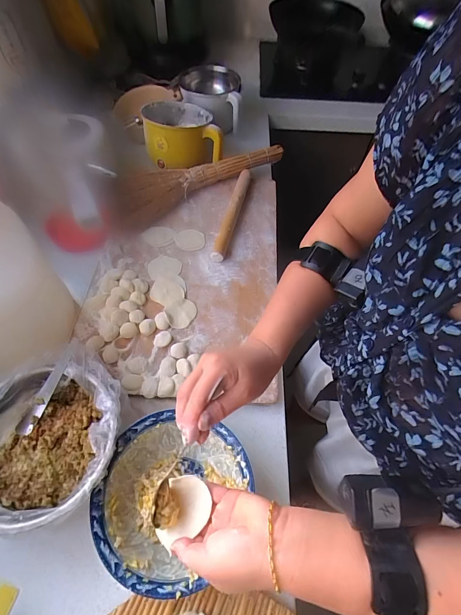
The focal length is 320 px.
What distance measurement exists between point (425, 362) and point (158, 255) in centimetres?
56.4

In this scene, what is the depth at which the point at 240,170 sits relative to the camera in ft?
2.70

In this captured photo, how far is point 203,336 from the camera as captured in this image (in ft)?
1.91

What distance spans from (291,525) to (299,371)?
0.38 meters

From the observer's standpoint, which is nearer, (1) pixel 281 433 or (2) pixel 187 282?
(1) pixel 281 433

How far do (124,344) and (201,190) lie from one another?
434 mm

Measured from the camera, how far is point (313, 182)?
3.915 ft

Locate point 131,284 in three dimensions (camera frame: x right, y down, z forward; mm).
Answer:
(-193, -45, 625)

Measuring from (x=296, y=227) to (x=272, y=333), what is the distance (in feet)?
3.27

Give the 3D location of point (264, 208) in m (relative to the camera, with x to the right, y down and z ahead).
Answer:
(0.082, -0.241, 0.782)

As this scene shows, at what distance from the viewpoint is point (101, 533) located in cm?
39.0

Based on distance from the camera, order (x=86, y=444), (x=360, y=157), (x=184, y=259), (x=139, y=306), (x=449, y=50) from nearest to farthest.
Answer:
(x=449, y=50), (x=86, y=444), (x=139, y=306), (x=184, y=259), (x=360, y=157)

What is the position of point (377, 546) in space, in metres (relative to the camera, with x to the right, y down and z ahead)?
(0.110, 0.180, 0.242)

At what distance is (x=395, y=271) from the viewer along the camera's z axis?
0.23m

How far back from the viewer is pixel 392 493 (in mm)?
241

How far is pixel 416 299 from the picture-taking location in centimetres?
22.6

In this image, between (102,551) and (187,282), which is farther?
(187,282)

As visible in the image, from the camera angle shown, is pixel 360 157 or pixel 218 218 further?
pixel 360 157

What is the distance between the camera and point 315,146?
112.4 centimetres

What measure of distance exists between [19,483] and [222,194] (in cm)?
69.5

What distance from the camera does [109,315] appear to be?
589mm

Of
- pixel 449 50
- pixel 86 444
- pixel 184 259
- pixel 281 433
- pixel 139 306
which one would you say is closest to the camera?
pixel 449 50

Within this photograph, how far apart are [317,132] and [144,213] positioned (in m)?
0.73
